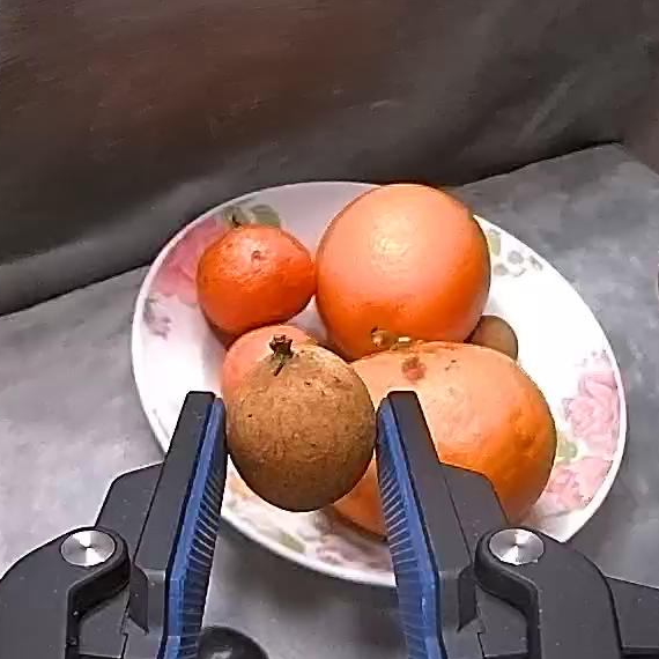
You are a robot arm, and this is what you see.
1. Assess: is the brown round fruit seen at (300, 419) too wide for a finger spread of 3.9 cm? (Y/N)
N.
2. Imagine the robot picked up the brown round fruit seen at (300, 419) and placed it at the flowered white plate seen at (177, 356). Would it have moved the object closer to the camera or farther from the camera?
Farther.
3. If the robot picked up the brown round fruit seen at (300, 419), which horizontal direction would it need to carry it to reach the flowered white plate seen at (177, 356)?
Left.
